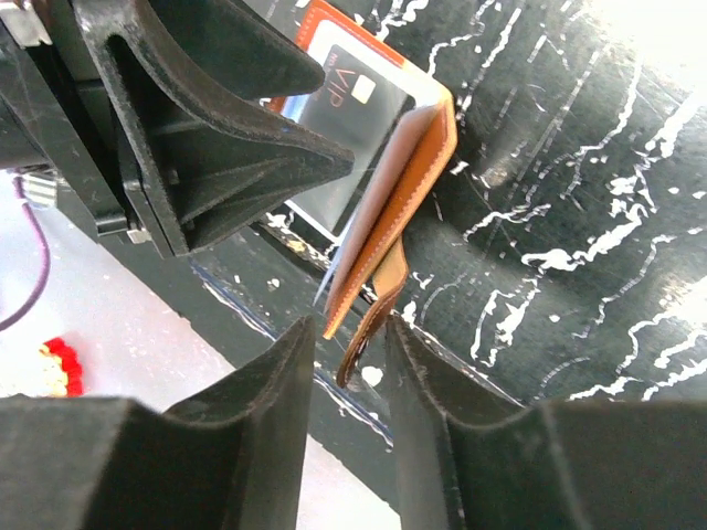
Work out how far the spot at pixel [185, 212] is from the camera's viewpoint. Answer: Around 14.8 centimeters.
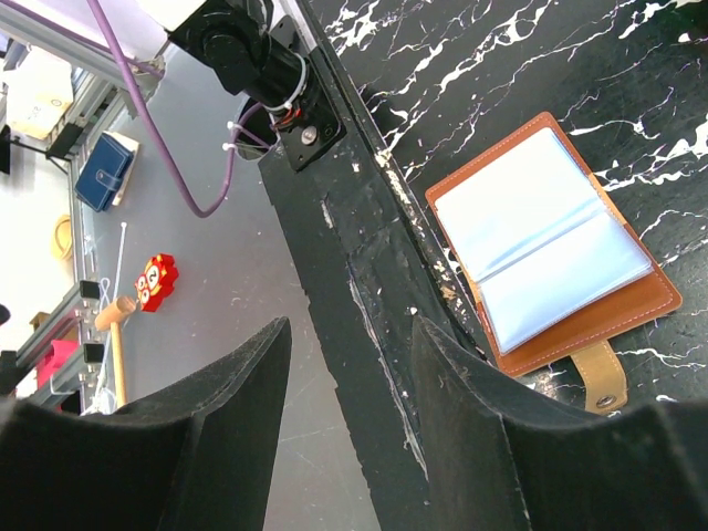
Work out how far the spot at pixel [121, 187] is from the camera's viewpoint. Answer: Around 67.9 centimeters.
